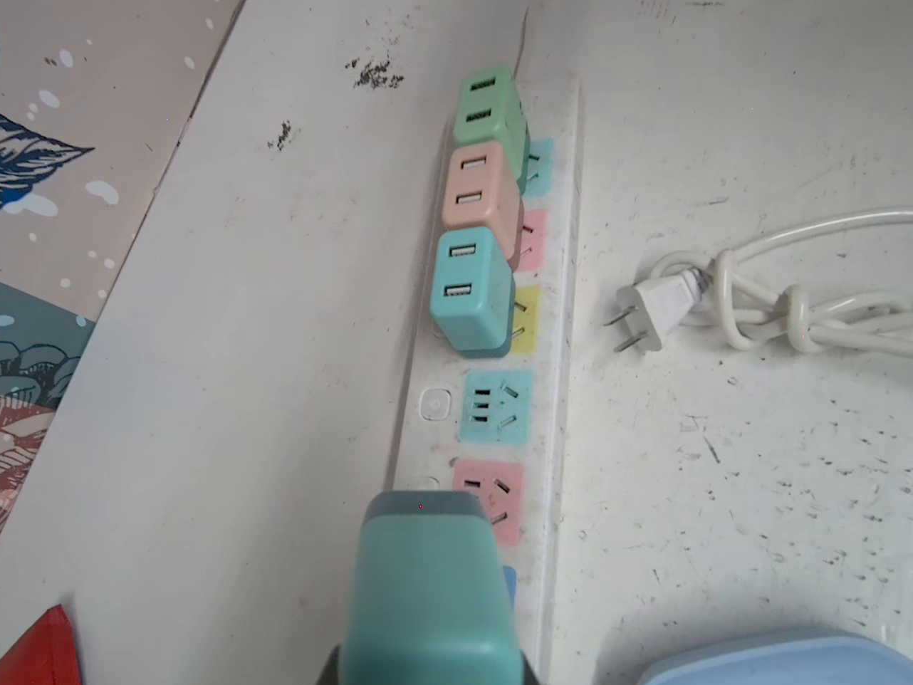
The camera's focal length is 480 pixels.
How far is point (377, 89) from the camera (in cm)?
37.8
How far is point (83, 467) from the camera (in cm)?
39.1
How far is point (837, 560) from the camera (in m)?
0.186
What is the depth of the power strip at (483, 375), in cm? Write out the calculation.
True size ≈ 8.0 cm
Edges: (410, 371), (568, 381)
Apparent size = √((568 - 410)² + (381 - 371)²) = 158 px
Depth = focal length × true size / apparent size = 480 × 8.0 / 158 = 24.3 cm
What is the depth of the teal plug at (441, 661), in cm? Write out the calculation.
True size ≈ 2.5 cm
Edges: (339, 661), (523, 661)
Apparent size = 523 - 339 = 184 px
Depth = focal length × true size / apparent size = 480 × 2.5 / 184 = 6.5 cm
